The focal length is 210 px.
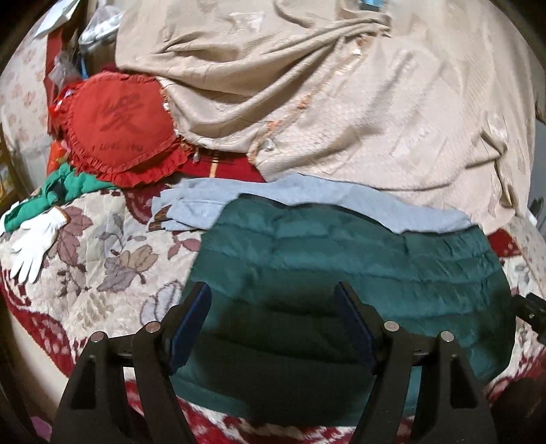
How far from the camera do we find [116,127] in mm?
349

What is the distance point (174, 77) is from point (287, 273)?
520 mm

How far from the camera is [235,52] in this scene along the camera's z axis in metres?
0.38

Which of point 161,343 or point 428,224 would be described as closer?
point 161,343

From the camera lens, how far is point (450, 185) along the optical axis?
16.52 inches

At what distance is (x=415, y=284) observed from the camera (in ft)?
0.56

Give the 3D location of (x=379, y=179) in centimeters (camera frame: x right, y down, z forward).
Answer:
(25.1, -11.6, 44.2)

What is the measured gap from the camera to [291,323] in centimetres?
15.5

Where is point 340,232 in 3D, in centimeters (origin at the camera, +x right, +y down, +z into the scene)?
(7.2, 0.3, 21.7)

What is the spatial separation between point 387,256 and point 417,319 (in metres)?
0.07

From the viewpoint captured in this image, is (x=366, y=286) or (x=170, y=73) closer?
(x=366, y=286)

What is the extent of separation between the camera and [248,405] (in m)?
0.12

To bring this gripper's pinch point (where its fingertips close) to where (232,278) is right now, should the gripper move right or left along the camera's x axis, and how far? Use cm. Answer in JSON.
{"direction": "left", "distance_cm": 3.8}

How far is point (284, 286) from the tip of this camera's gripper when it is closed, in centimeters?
5.6

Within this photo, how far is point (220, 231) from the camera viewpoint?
236mm

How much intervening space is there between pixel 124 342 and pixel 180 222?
33.5 centimetres

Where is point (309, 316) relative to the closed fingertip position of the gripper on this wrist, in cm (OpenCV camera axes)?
(2.9, 3.6, 2.7)

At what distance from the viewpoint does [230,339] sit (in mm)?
148

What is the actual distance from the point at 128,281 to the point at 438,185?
0.71 m

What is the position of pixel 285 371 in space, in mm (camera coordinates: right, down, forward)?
(9, 103, 127)

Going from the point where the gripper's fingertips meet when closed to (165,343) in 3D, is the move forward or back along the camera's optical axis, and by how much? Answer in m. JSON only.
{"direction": "back", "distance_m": 0.066}

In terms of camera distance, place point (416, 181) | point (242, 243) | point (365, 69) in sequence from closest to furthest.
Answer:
point (242, 243) < point (365, 69) < point (416, 181)

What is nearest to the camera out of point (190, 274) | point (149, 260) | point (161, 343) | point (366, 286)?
point (161, 343)

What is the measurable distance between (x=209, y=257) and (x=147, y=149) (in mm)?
379

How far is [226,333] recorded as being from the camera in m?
0.15

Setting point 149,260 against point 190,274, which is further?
point 149,260

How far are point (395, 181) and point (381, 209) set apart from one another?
0.327 ft
